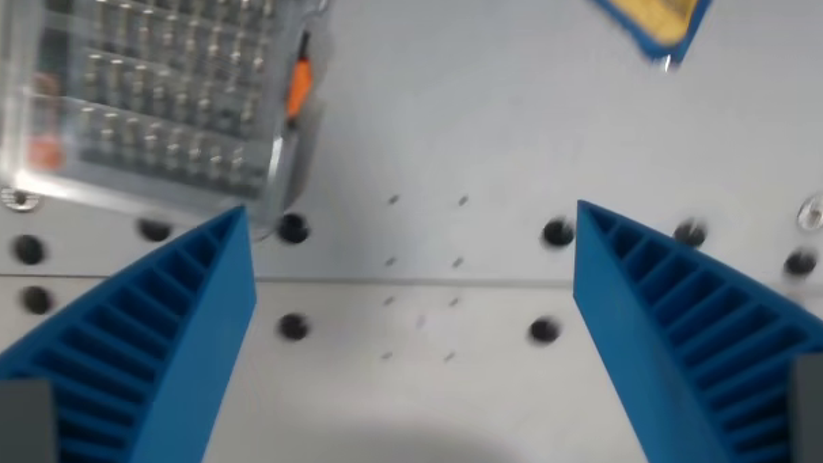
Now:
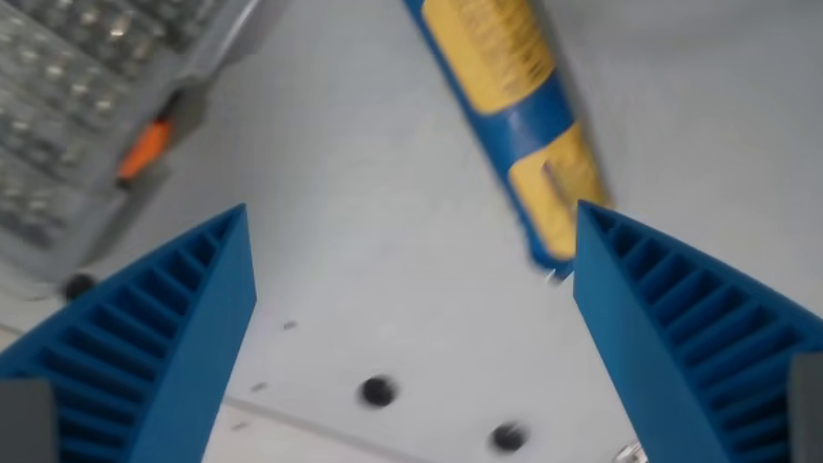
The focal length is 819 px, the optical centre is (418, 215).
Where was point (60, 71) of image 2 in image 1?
[216, 46]
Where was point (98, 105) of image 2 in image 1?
[254, 63]
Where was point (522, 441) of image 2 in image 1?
[704, 235]
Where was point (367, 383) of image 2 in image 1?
[546, 229]
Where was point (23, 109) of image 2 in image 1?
[201, 88]
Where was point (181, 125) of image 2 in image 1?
[319, 58]
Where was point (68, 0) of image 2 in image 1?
out of view
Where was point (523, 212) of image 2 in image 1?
[622, 16]
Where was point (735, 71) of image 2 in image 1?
out of view
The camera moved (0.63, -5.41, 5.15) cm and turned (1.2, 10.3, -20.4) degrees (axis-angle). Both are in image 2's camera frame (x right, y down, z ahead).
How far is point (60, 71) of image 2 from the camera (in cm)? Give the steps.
Same point in image 1: (216, 46)
Lens distortion: small
With the camera's turn undone = (216, 46) rotated by (-1.2, -10.3, 20.4) degrees = (130, -35)
Parallax in y = -35 - 71 = -106 px
Pixels from centre = -35 - 215 = -250 px
Depth = (focal length × move down - pixels from centre × move ahead) / parallax = (819 × (-5.41) - (-250) × 5.15) / (-106) = (-4430.79 - (-1287.5)) / (-106) = -3143.29 / (-106) = 29.7 cm
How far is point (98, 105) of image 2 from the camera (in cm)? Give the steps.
Same point in image 1: (254, 63)
Lens distortion: small
With the camera's turn undone = (254, 63) rotated by (-1.2, -10.3, 20.4) degrees = (162, -3)
Parallax in y = -3 - 105 = -108 px
Pixels from centre = -3 - 215 = -218 px
Depth = (focal length × move down - pixels from centre × move ahead) / parallax = (819 × (-5.41) - (-218) × 5.15) / (-108) = (-4430.79 - (-1122.7)) / (-108) = -3308.09 / (-108) = 30.6 cm
